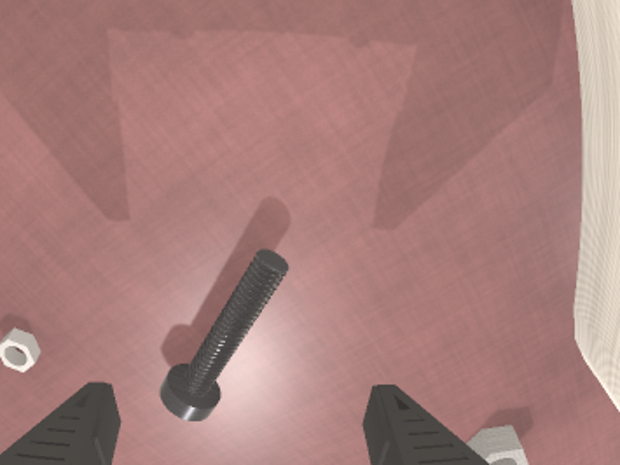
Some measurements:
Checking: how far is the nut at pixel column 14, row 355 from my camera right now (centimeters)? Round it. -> 14 centimeters.
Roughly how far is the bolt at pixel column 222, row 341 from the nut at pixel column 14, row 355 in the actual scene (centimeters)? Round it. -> 8 centimeters.
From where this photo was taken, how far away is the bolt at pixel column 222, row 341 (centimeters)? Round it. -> 14 centimeters.
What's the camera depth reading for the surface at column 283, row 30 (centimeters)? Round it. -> 11 centimeters.
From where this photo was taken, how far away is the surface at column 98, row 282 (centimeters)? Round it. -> 14 centimeters.
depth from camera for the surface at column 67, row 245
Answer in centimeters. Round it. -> 13 centimeters.
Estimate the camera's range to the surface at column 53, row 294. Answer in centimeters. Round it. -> 14 centimeters.
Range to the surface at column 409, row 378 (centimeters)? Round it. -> 17 centimeters.
